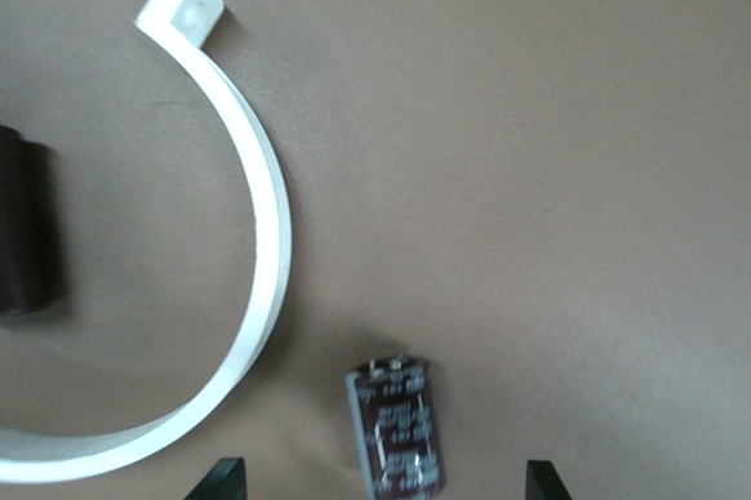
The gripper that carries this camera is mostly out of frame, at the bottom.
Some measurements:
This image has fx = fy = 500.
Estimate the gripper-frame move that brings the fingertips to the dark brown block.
12.4 centimeters to the left, 8.5 centimeters up and 1.3 centimeters forward
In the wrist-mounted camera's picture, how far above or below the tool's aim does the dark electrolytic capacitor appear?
1.7 centimeters up
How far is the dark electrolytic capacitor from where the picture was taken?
16.9 centimeters
